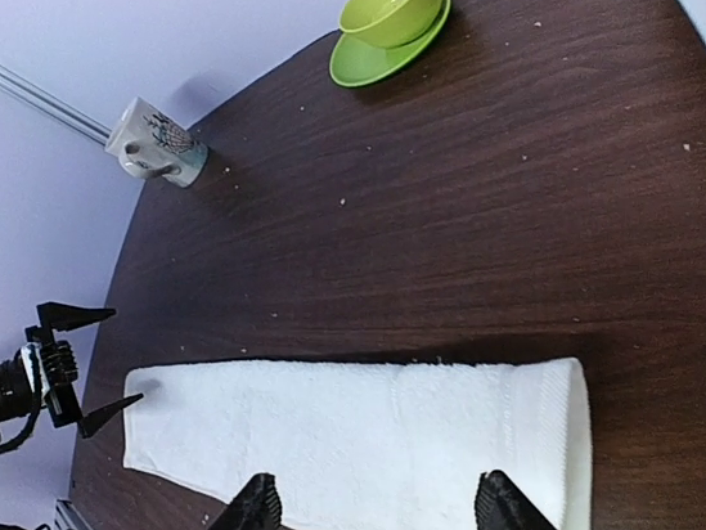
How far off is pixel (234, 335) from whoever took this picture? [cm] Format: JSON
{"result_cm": 39.9}
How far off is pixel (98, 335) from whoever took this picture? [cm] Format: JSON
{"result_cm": 69.1}
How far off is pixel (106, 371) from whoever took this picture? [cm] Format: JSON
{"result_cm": 60.7}
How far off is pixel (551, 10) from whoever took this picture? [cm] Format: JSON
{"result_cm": 29.2}
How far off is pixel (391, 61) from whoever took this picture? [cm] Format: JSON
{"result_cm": 38.9}
